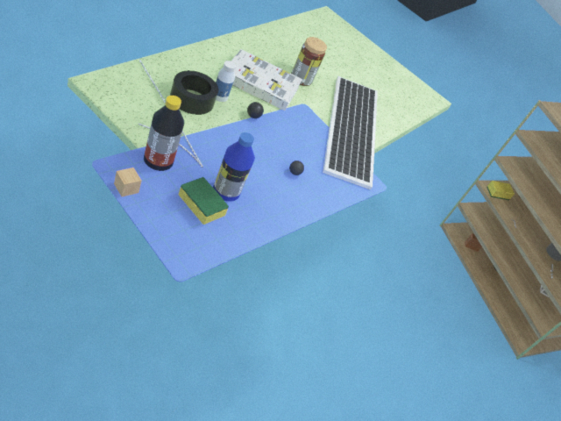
Work out how far pixel 334,174 is from the camera's viewpoint. Give it in metres.
1.50
Can you tell how far the book at 265,80 is from the camera? Give it in metres.
1.64
What's the distance to the bottle at 235,168 from the camera position? Give it in metres.
1.27
Judge whether the block at 127,181 lies more than 0.58 meters away from the camera.
Yes
I need to know if pixel 273,60 is closer than 4 meters to the camera.
Yes
Which one is less deep in the scene, pixel 119,264 or pixel 212,108?
pixel 212,108
